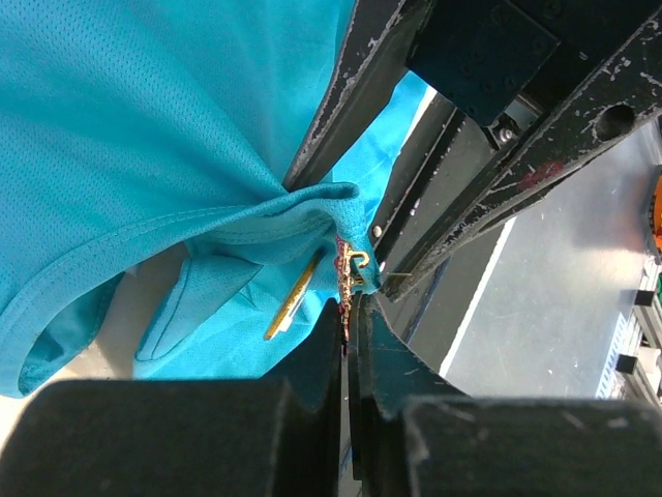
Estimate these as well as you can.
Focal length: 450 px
[request] what is distance of the clothing at x=94, y=124 to the camera
In m, please. A rough figure will do. Digits only.
[reply] 0.16
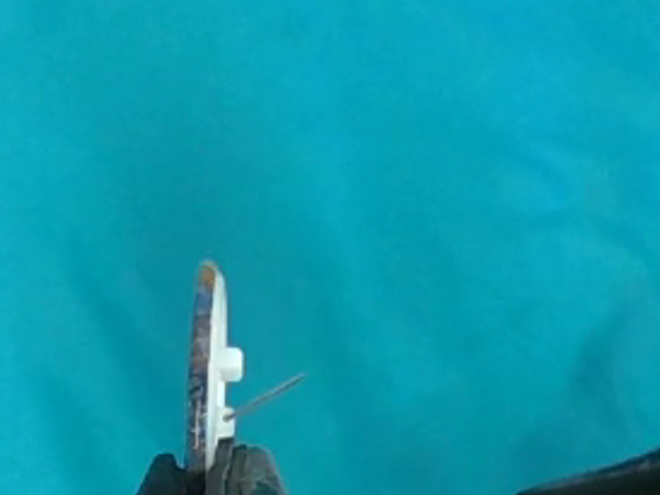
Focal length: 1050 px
[request] what is distance of the point at x=27, y=286 to the camera
In m, please. A rough figure will do. Digits only.
[reply] 0.30
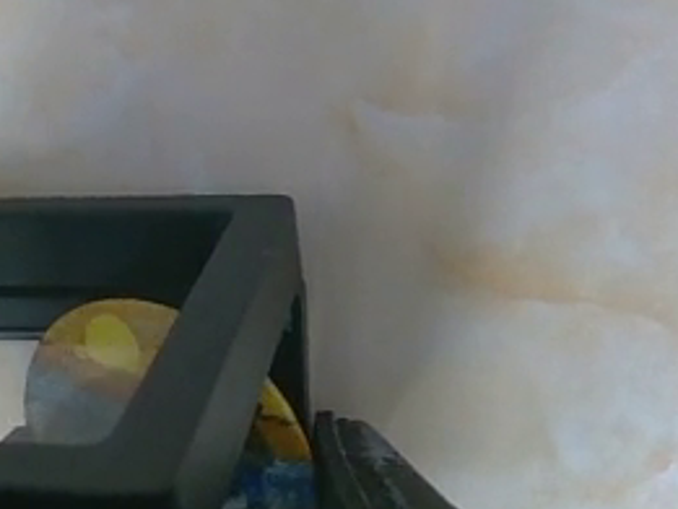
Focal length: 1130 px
[request] what is distance of the point at x=520, y=185 to the camera
In m, please. A rough figure will do. Digits only.
[reply] 0.14
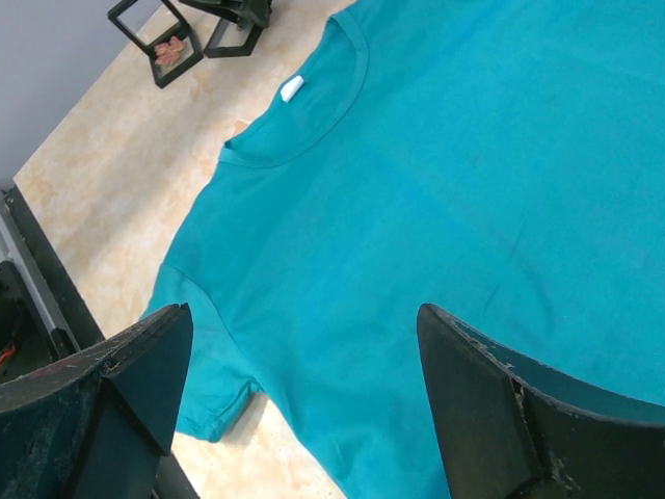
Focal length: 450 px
[request] what is distance of the shirt at x=302, y=333 to the camera
In m, please. A rough figure will do. Digits only.
[reply] 0.34
